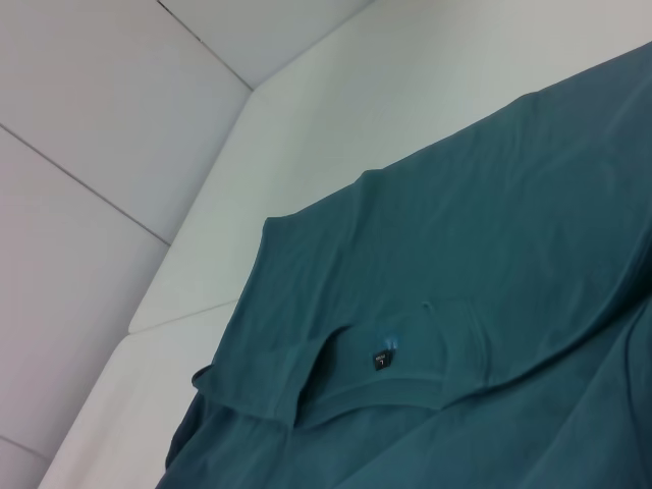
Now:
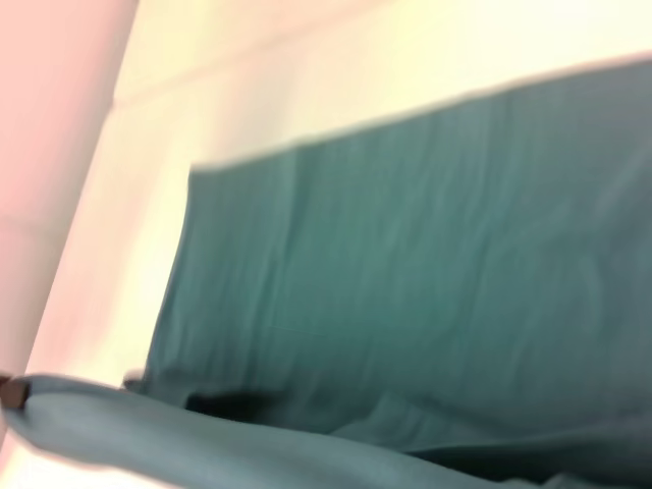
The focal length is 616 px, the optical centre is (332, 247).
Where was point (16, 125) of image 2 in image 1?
[35, 339]
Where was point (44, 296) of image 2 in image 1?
out of view
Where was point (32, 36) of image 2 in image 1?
[70, 260]
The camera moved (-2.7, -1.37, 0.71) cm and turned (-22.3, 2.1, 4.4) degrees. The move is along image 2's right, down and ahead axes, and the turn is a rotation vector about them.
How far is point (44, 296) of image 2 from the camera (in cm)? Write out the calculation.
In image 1: out of view, so can't triangulate
Depth: about 96.9 cm
